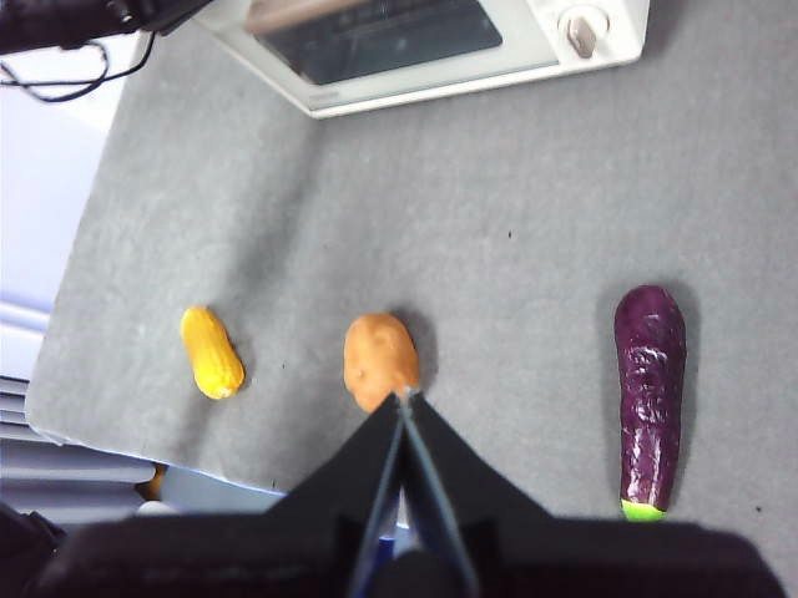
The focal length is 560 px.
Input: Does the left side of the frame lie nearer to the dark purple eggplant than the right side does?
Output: no
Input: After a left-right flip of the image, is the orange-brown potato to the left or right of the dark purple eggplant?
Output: right
